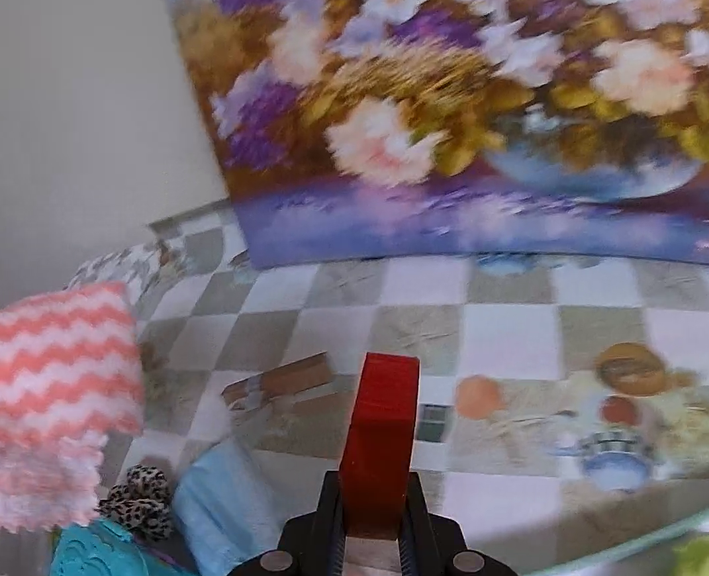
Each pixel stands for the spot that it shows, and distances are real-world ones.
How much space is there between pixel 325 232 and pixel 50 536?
334mm

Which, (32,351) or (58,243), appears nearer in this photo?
(32,351)

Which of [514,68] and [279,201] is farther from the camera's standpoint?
[279,201]

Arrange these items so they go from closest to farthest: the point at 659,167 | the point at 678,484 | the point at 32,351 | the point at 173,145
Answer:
the point at 32,351 → the point at 678,484 → the point at 659,167 → the point at 173,145

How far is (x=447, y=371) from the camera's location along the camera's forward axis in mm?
251

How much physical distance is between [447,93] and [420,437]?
9.13 inches

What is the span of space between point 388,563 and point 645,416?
172 millimetres

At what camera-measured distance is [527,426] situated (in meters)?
0.208

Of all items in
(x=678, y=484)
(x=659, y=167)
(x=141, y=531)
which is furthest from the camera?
(x=659, y=167)

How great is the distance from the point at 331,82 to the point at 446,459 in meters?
0.271

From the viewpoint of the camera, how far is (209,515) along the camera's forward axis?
0.670 ft

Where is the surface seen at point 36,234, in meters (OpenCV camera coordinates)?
(-0.639, -0.150, 0.642)

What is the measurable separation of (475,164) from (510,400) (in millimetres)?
168

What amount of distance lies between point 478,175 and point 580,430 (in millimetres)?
188

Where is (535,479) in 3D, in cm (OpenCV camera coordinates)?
(9.8, 9.9, 18.6)

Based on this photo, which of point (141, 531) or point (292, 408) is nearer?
point (141, 531)

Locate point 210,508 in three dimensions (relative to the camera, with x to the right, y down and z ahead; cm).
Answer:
(-9.0, 12.9, 20.9)

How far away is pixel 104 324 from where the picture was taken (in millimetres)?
141

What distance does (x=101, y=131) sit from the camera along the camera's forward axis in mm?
453

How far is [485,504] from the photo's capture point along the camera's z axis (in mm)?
185

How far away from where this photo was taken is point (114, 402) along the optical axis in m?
0.121

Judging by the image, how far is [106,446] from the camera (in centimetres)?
30.5

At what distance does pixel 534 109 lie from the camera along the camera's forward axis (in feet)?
0.803
